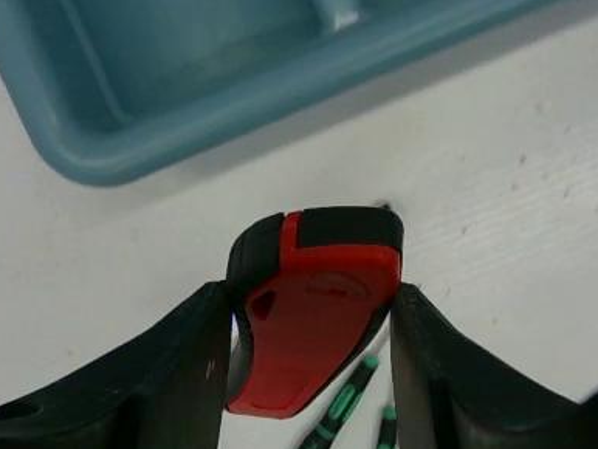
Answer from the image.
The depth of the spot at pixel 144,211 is 34.0 cm.
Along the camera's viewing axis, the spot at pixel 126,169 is 24.4 cm out.
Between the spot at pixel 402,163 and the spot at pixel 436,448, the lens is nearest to the spot at pixel 436,448.
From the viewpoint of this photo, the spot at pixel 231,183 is 33.6 cm away.
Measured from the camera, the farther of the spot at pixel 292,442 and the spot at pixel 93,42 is the spot at pixel 292,442.
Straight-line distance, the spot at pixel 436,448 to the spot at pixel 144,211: 28.4 cm.
